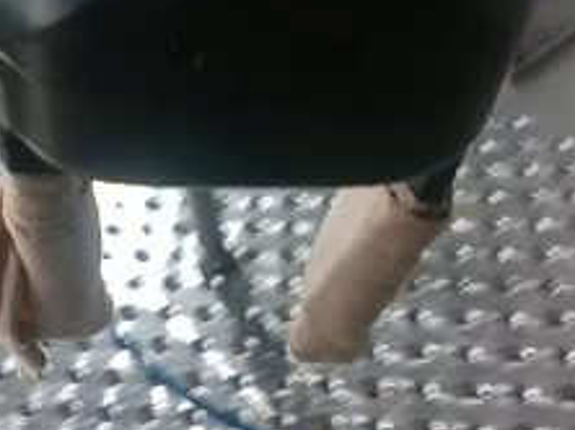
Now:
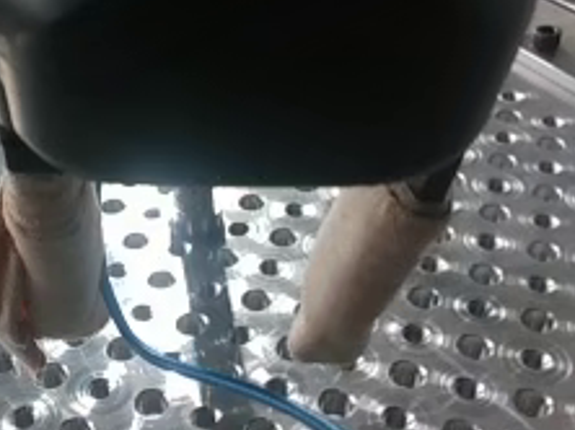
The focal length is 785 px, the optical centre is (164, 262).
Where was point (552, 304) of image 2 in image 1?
[509, 269]
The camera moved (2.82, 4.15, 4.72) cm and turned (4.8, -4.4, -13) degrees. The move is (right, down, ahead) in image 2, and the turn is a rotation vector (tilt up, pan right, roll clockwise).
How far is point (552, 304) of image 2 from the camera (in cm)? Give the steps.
Match in image 1: (509, 269)
Lens distortion: small
Without the rotation = (509, 269) rotated by (-4.8, 4.4, 13) degrees = (568, 424)
Shift in y = 424 - 304 = 120 px
Pixels from centre = 424 - 262 = 162 px
Depth = (focal length * move down - pixels from centre * move ahead) / shift = (785 * 4.15 - 162 * 4.72) / 120 = (3257.75 - 764.64) / 120 = 2493.11 / 120 = 20.8 cm
